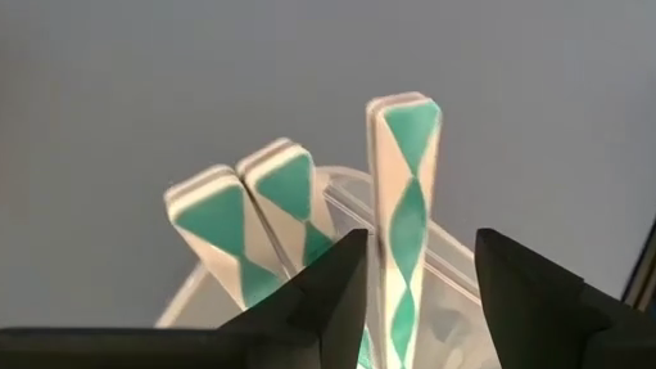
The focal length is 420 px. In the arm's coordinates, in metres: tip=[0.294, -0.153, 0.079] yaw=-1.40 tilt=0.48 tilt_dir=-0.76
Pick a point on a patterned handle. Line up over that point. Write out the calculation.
Patterned handle: at (398, 246)
Where the gripper would land: (337, 205)
Gap right in the image ≈ -0.012 m, ignoring height (the point only appears right of the landing spot because of the viewpoint)
Gap up in the image ≈ 0.003 m
Image right, in the arm's axes = (cos(yaw), sin(yaw)) = (cos(-1.40), sin(-1.40)) = (0.170, -0.985)
Image up, in the arm's axes = (-sin(yaw), cos(yaw)) = (0.985, 0.170)
Move = gap right × image right + gap up × image up = -0.012 × (0.170, -0.985) + 0.003 × (0.985, 0.170) = (0.001, 0.012) m
Goal = tip + move = (0.294, -0.153) + (0.001, 0.012) = (0.295, -0.141) m
Length of the move = √(0.001² + 0.012²) = 0.012 m
Lined up already (within 0.02 m)? 0.012 < 0.02, so yes
